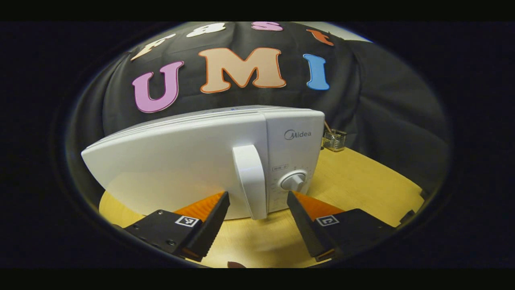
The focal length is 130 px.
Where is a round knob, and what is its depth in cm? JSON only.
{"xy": [293, 181], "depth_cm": 16.0}
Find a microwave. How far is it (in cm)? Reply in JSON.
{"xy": [201, 161], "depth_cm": 12.2}
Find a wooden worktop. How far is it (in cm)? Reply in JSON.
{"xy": [362, 177], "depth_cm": 29.2}
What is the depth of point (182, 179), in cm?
12.7
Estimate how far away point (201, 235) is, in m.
0.06
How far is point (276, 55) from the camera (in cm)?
42.2
